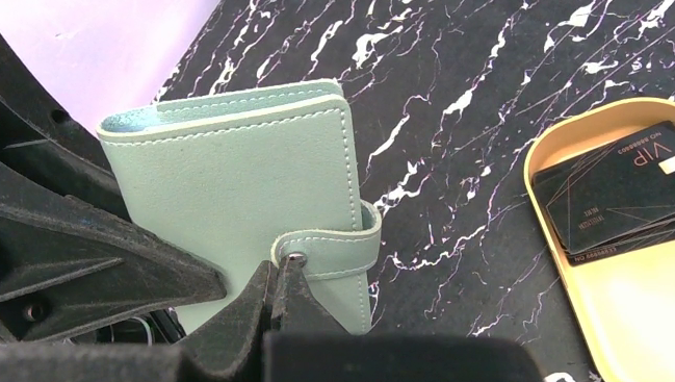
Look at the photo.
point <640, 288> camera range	30 cm
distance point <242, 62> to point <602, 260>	43 cm
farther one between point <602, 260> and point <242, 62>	Point <242, 62>
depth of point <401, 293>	37 cm
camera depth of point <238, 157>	13 cm
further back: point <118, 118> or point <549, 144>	Point <549, 144>
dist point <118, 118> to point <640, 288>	32 cm
